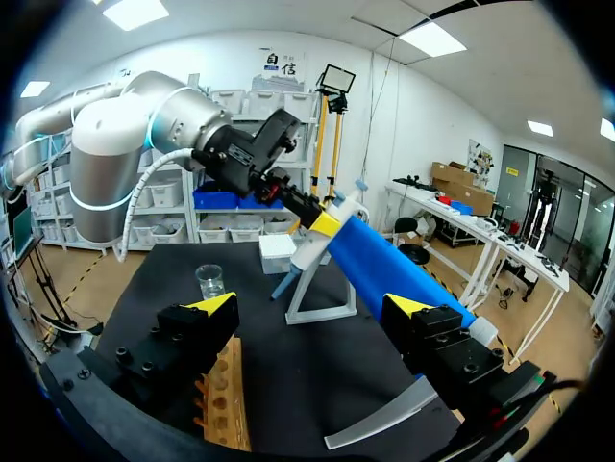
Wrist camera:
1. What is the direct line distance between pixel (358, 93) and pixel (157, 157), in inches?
94
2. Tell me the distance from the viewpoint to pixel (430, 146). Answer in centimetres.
267
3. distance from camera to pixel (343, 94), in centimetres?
158
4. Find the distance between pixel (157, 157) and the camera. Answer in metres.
1.41
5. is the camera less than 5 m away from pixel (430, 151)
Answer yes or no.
Yes
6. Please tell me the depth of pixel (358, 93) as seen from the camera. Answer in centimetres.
212
